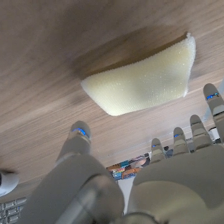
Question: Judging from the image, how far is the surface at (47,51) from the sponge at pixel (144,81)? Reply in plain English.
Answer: 81 mm or so.

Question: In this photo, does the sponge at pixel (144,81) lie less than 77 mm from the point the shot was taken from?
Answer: No

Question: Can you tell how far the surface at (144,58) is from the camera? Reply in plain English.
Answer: I'd say 130 mm.

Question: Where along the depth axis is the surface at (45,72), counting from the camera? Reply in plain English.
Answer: It's 131 mm away.

